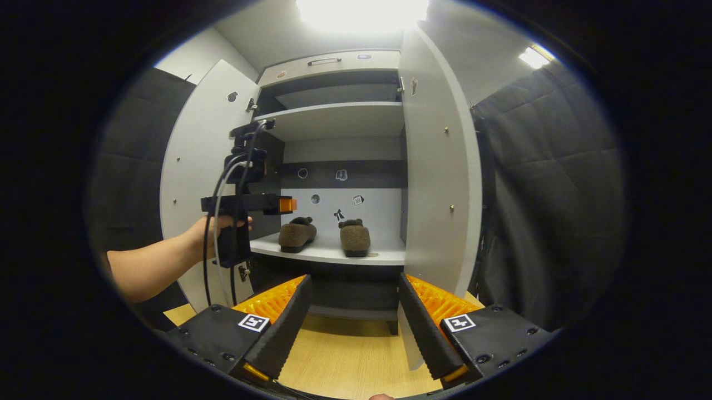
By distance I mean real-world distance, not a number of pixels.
The distance separating the point at <382, 129> and the point at <451, 258> is roughly 562 millimetres.
Measured in 3D, the distance from the point at <263, 135> to the point at <325, 328> is 770 millimetres.
The scene depth at the point at <247, 296> is 390 millimetres.
Between the point at <358, 238> and the point at <247, 296>, the distance is 404 millimetres.
